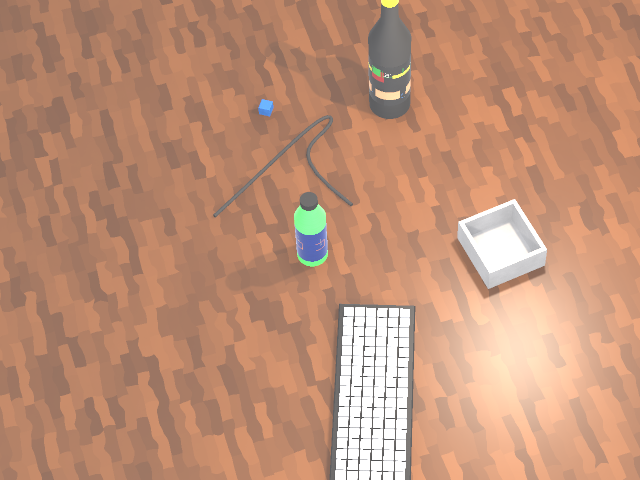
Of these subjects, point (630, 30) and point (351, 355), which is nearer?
point (351, 355)

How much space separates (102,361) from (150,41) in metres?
0.697

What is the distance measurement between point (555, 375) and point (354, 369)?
1.095ft

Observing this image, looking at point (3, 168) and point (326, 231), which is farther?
point (3, 168)

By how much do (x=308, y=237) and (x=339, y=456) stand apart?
15.10 inches

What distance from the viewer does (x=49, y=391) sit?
110.61 inches

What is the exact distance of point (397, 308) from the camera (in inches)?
112.48

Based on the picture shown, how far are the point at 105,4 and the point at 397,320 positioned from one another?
91.5 centimetres

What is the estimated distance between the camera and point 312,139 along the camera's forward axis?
121.06 inches

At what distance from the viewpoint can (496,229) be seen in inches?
116.16

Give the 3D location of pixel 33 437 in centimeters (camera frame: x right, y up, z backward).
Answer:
(-47.1, -32.4, -276.4)

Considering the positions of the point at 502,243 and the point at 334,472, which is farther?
the point at 502,243

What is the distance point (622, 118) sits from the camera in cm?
307.6

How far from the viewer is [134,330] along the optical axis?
2868 millimetres

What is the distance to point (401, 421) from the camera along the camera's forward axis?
107.76 inches

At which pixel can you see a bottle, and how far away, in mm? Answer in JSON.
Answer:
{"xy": [310, 231], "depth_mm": 2833}

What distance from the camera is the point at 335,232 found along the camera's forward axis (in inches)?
116.63

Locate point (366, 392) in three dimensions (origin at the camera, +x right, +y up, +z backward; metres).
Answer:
(0.076, -0.251, -2.768)
